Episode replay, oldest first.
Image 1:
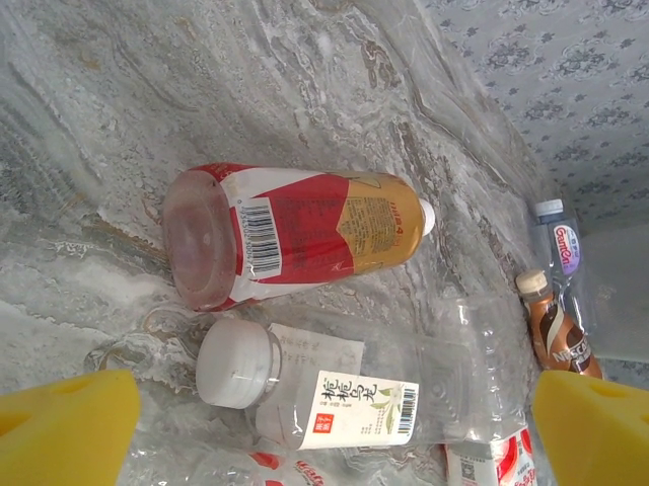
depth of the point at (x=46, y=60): 0.176 m
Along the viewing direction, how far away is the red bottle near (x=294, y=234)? 0.174 m
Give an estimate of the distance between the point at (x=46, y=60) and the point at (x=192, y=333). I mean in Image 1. 0.143 m
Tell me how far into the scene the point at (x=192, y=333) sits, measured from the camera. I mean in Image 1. 0.203 m
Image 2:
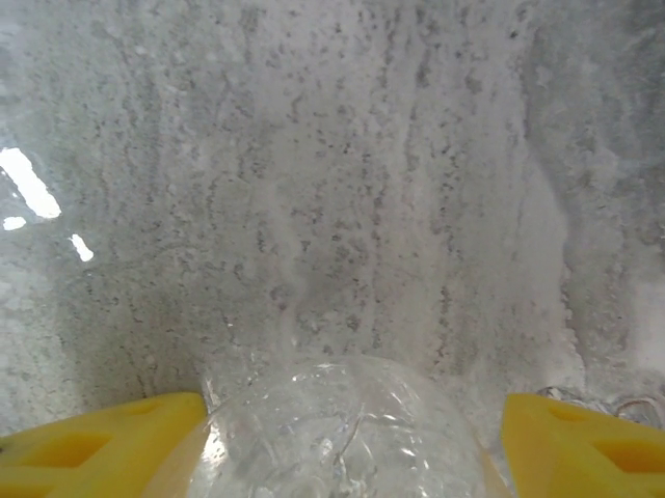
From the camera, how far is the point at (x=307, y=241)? 0.083 m
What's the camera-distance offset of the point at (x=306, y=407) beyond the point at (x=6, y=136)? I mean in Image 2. 0.025 m
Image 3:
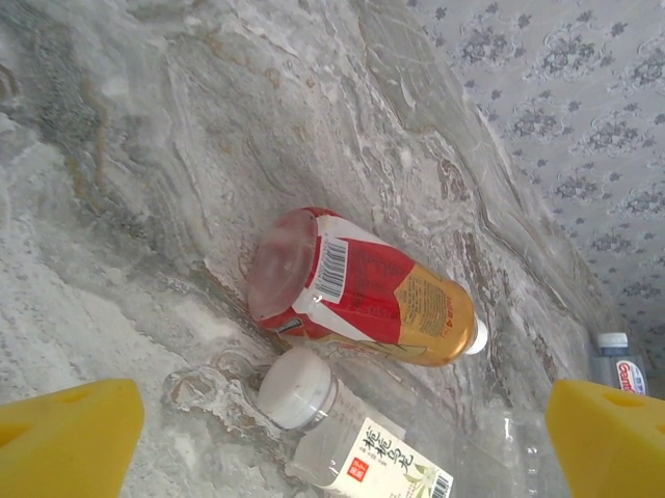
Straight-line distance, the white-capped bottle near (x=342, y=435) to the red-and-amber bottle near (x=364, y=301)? 0.071 m
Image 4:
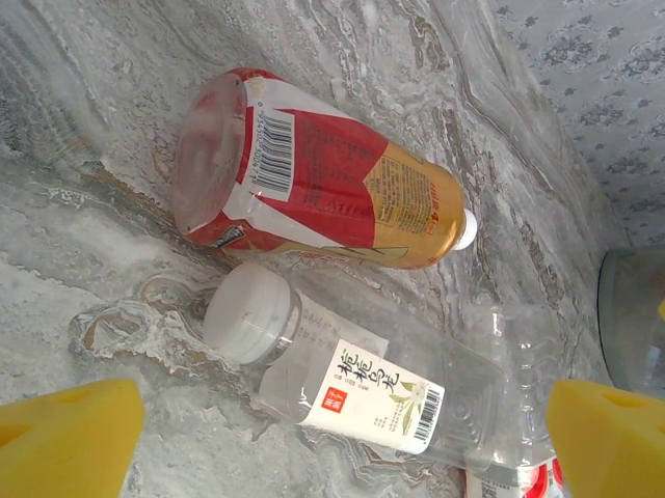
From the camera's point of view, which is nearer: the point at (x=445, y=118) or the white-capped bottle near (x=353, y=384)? the white-capped bottle near (x=353, y=384)
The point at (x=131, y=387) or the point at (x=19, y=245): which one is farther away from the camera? the point at (x=19, y=245)
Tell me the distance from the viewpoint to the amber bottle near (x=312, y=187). 0.152 m
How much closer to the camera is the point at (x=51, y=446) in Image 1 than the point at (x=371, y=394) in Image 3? 0.218 m
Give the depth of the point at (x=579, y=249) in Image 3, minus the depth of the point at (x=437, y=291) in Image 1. 0.252 m
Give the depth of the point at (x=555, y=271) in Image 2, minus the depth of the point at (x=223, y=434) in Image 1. -0.111 m
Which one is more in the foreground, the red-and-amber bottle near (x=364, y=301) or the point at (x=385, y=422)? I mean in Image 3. the red-and-amber bottle near (x=364, y=301)
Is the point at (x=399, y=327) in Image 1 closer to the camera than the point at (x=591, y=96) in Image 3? yes
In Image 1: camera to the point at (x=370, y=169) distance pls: 0.325 m
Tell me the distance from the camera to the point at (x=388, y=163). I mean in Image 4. 0.184 m
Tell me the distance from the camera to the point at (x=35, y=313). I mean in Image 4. 0.147 m
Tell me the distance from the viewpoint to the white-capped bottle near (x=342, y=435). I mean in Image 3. 0.210 m
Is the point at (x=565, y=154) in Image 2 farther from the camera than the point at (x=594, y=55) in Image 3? no
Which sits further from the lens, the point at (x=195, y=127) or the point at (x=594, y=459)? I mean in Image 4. the point at (x=195, y=127)
